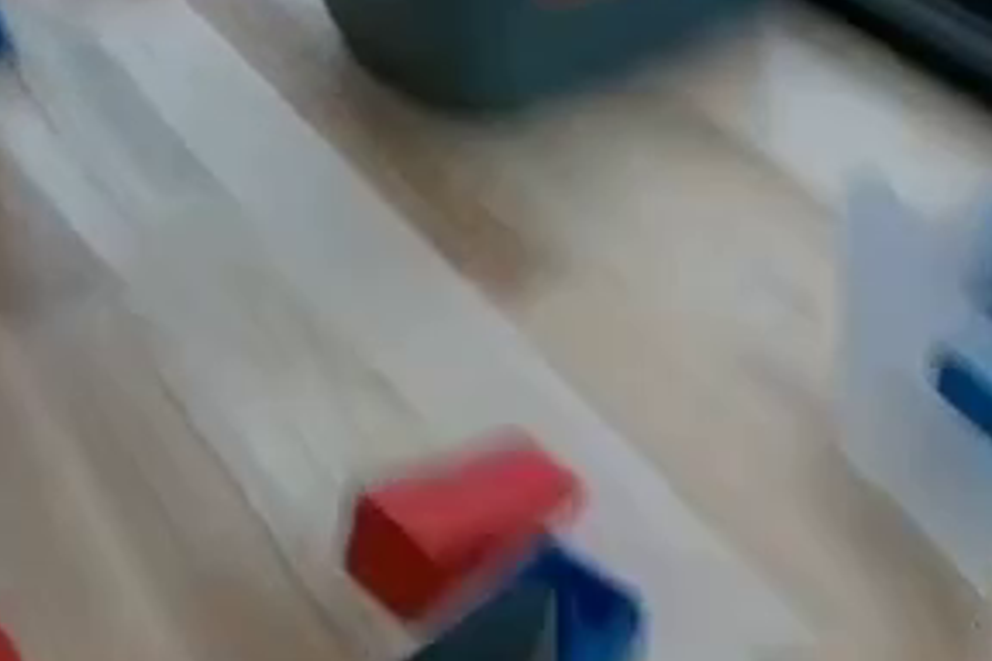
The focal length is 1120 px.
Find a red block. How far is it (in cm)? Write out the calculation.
Pixel: (463, 511)
Edge pixels: (356, 577), (549, 457)
Size in pixels = sqrt((549 - 356)**2 + (577 - 457)**2) = 227 px
Physical size ~ 6.2 cm
Distance from the camera = focal length * physical size / size in pixels = 1120 * 6.2 / 227 = 30.6 cm
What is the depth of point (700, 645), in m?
0.28
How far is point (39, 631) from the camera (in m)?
0.28
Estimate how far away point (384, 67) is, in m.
0.45
